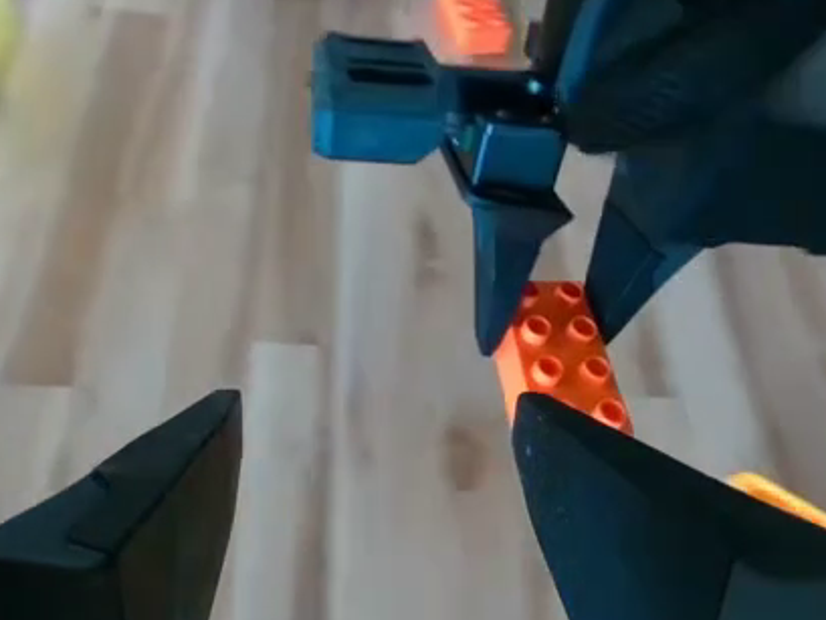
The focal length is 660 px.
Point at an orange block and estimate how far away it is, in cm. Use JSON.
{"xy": [473, 19], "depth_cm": 45.0}
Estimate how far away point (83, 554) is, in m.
0.057
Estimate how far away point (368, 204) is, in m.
0.390
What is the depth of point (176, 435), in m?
0.086
